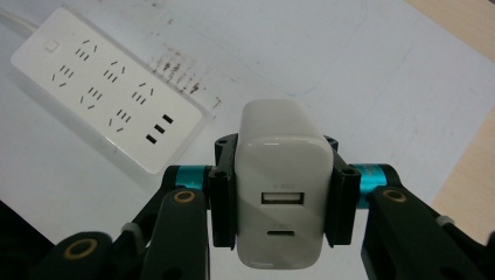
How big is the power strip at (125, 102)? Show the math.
Actual size ≈ 21.6 cm
Opposite edges: (36, 32), (183, 148)
Size in the image = √((183 − 36)² + (148 − 32)²) = 187 px
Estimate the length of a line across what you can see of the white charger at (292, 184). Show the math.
Actual size ≈ 2.9 cm
Opposite edges: (237, 184), (328, 184)
Size in the image = 328 − 237 = 91 px
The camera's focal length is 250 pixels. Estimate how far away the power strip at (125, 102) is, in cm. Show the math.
Distance from the camera = focal length × actual size ÷ size in the image = 250 × 21.6 ÷ 187 = 28.9 cm
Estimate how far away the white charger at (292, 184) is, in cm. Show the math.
Distance from the camera = focal length × actual size ÷ size in the image = 250 × 2.9 ÷ 91 = 8.0 cm
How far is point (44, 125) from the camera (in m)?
0.302
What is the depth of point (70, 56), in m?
0.285
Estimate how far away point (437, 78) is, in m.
0.319
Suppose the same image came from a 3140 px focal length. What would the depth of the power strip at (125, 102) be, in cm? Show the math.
Distance from the camera = focal length × actual size ÷ size in the image = 3140 × 21.6 ÷ 187 = 362.7 cm
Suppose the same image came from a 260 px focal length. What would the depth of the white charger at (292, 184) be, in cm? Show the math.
Distance from the camera = focal length × actual size ÷ size in the image = 260 × 2.9 ÷ 91 = 8.3 cm
